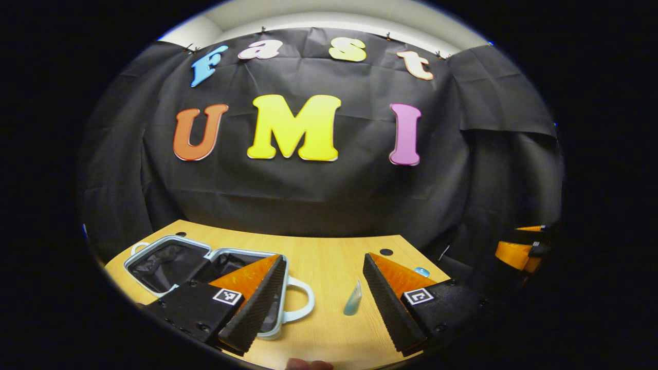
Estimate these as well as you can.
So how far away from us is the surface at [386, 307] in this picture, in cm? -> 6.5 cm
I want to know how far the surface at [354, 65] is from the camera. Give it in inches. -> 21.4 in
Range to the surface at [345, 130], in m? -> 0.586 m
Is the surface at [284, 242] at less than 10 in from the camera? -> no
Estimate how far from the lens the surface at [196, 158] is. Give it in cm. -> 54.1 cm
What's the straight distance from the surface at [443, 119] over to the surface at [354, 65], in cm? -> 53.0 cm
